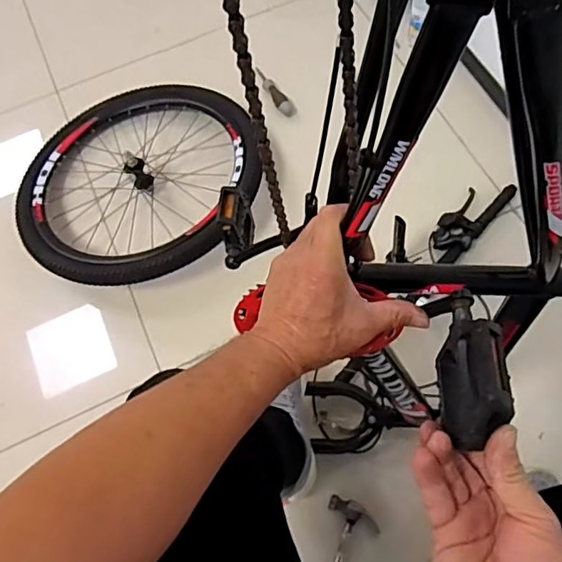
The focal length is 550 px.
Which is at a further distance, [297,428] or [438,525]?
[297,428]

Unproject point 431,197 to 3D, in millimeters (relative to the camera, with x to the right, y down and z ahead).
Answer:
(326, -181, 1160)

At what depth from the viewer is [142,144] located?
126.2 cm

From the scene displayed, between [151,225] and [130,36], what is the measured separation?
70.7 centimetres

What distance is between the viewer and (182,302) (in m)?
1.139

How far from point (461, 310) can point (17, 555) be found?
0.334m

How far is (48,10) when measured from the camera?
1.494 meters

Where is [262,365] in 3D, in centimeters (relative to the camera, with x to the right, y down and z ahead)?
(-1.4, 6.1, 40.3)

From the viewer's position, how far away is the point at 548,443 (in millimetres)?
944

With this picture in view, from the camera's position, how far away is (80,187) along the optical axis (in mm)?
1225

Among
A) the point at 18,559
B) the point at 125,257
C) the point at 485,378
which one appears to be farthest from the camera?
the point at 125,257

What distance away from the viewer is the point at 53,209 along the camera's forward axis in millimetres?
1185

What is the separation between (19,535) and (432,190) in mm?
1057

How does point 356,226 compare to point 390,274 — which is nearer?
point 356,226

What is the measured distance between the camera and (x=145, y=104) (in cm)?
131.0

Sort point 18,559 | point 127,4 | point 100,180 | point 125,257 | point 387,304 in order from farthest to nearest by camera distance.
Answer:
point 127,4
point 100,180
point 125,257
point 387,304
point 18,559

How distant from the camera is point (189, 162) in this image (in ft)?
4.038

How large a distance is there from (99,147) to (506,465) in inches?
46.67

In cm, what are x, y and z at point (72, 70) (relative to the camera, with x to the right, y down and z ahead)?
(-55.7, -56.4, 146.3)

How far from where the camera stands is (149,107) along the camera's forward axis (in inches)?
51.52

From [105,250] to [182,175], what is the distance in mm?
235

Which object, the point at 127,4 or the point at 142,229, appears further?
the point at 127,4

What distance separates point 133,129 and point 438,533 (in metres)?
1.141
